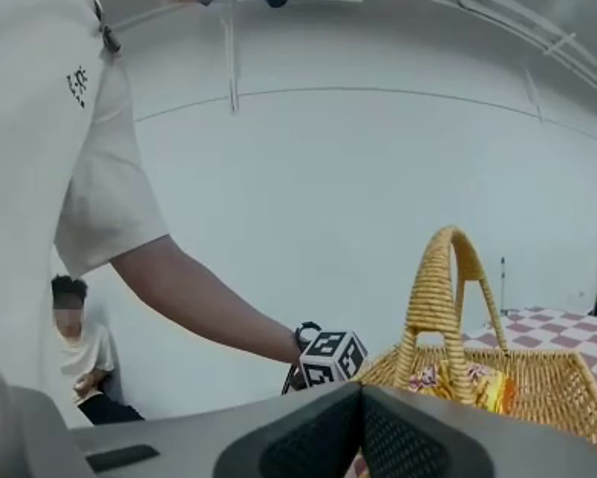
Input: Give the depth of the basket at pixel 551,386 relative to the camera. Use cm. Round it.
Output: about 9 cm
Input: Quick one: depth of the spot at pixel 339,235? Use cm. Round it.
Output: about 123 cm
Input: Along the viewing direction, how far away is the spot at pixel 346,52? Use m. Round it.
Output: about 1.35 m
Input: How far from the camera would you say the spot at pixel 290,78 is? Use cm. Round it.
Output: about 133 cm
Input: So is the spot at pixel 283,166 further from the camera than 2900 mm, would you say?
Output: nope
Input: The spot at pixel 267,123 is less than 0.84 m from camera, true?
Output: nope
